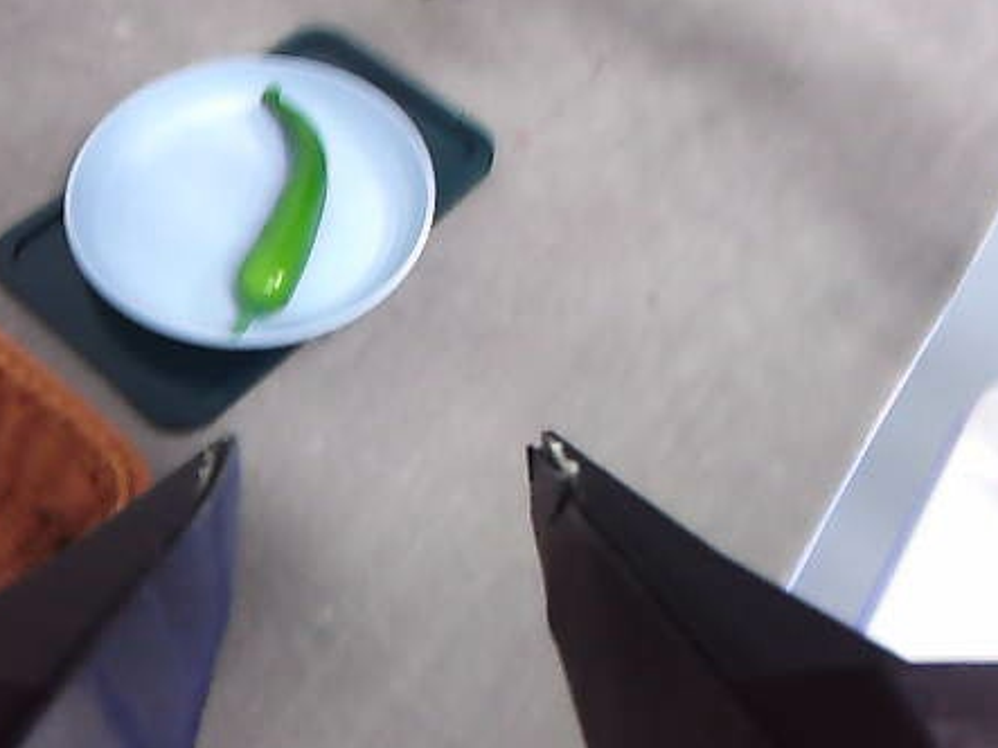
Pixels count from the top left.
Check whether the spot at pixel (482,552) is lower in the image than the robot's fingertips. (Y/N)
Y

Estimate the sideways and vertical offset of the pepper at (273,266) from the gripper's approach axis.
left 6.2 cm and down 12.2 cm

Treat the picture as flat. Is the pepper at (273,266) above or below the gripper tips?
above

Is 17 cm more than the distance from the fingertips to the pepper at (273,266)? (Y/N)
N

